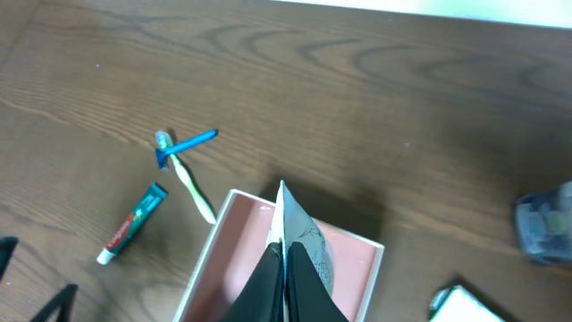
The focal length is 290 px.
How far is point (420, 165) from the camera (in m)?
0.415
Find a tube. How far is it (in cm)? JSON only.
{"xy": [155, 193], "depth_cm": 48.5}
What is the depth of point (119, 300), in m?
0.452
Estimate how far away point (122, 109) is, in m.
0.566
